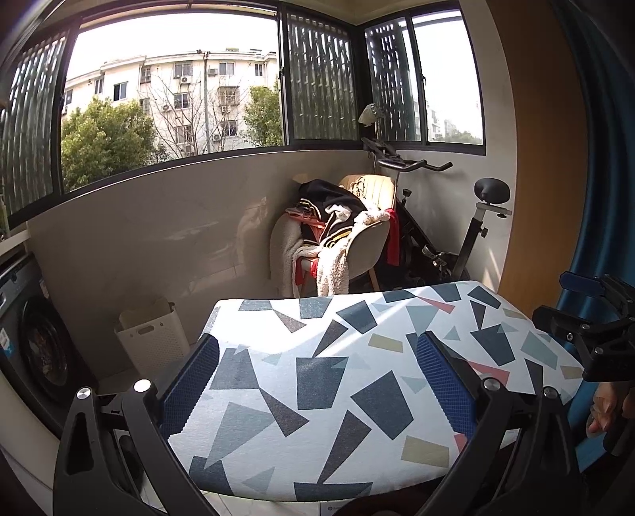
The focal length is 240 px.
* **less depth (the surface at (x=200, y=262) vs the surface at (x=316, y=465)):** the surface at (x=316, y=465)
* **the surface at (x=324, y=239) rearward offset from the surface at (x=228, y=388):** 754 mm
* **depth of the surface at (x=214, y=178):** 1119 mm
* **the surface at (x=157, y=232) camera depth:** 1011 mm
